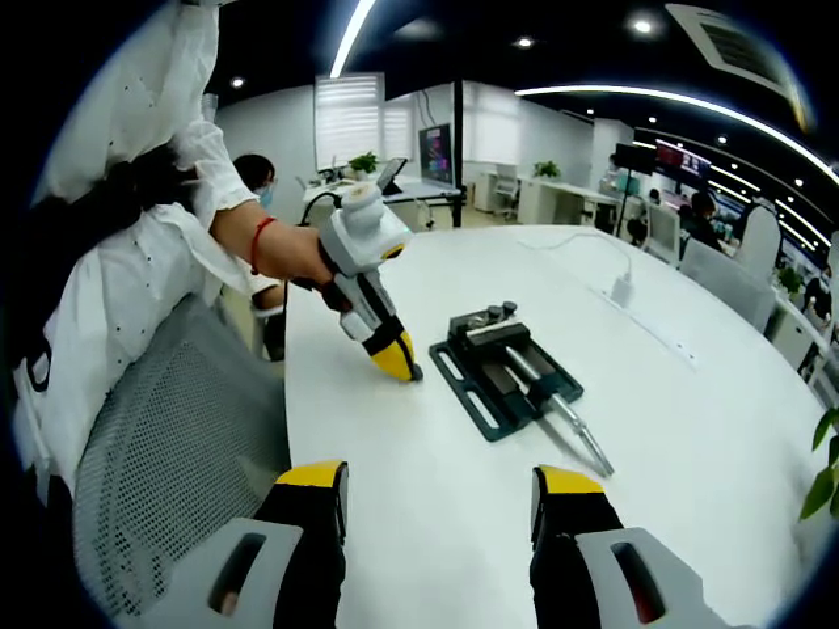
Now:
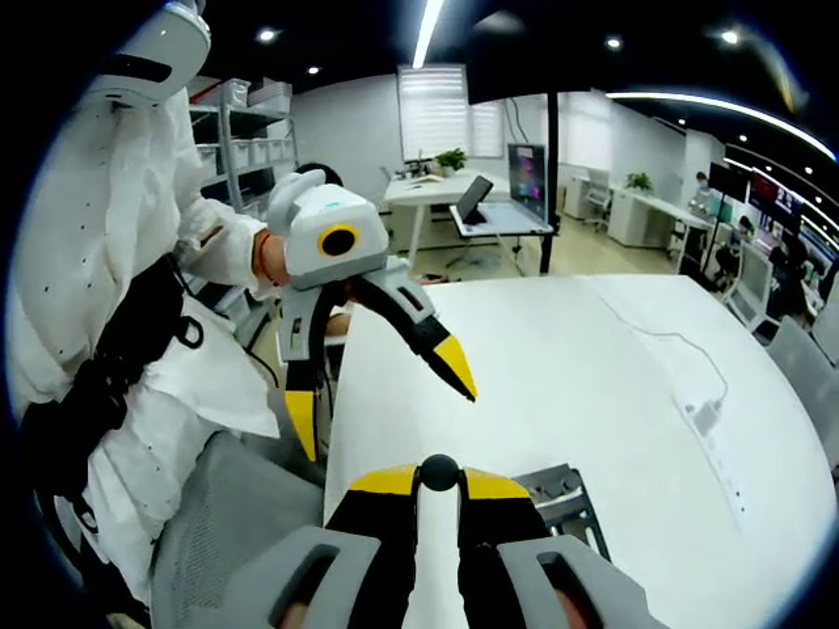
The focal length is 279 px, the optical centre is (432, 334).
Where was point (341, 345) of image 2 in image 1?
[282, 313]
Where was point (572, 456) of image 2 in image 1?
hidden
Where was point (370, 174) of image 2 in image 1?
[286, 185]
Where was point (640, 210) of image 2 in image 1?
[548, 194]
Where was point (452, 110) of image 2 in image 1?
[366, 118]
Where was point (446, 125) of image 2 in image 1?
[359, 132]
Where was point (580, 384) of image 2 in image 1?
[499, 281]
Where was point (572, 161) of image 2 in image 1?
[480, 158]
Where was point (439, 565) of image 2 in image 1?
[414, 408]
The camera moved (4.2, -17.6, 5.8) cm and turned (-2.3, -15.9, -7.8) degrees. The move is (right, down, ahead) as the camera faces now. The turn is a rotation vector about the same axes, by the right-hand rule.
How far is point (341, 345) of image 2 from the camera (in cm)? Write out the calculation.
Same point in image 1: (282, 313)
Lens distortion: too large to triangulate
Depth by eye ~ 80.8 cm
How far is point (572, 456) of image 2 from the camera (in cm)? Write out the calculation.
Same point in image 1: hidden, so can't triangulate
Depth by eye ~ 31.0 cm
